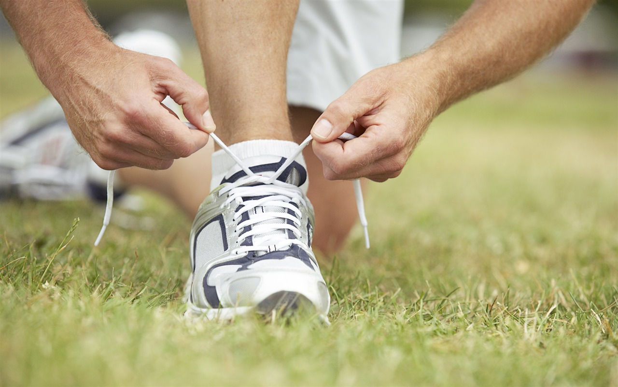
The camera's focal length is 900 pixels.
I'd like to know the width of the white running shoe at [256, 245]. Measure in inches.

4.2 inches

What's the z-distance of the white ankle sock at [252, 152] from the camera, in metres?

0.809 metres

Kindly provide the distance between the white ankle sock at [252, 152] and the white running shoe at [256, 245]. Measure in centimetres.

9.2 centimetres

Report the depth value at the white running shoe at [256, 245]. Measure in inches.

30.1 inches

